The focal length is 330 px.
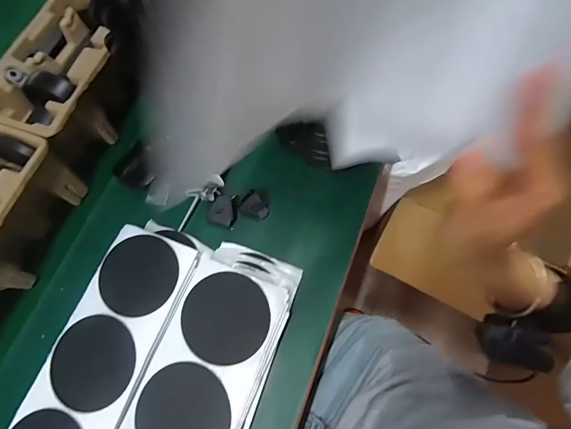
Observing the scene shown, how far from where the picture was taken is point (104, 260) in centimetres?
38.2

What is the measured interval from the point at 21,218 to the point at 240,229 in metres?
0.28

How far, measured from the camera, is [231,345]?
1.099ft

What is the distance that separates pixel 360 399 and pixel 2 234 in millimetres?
464

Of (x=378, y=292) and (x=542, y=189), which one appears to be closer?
(x=542, y=189)

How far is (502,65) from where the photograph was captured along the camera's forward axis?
19.5cm

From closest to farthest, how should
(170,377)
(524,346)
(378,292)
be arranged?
(524,346)
(170,377)
(378,292)

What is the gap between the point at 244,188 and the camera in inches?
16.65

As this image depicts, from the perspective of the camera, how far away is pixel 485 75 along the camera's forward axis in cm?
20.3

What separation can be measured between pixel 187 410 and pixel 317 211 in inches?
10.60

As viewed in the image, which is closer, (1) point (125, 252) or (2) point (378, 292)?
(1) point (125, 252)

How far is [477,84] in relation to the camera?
0.680 feet

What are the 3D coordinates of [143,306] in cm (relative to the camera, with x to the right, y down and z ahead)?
(-18.5, 11.9, 41.2)

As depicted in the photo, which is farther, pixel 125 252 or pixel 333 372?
pixel 333 372

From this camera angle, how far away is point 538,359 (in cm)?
28.8

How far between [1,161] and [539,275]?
590 mm

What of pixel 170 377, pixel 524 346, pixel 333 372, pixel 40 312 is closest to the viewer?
pixel 524 346

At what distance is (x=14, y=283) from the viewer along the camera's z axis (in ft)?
1.25

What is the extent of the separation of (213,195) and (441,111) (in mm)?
281

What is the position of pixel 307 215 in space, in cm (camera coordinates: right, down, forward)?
(2.8, 0.1, 43.4)

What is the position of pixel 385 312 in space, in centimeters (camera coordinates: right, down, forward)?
(31.8, 31.6, 108.2)

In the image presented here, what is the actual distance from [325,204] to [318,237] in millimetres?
45

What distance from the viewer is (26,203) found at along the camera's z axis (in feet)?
1.32
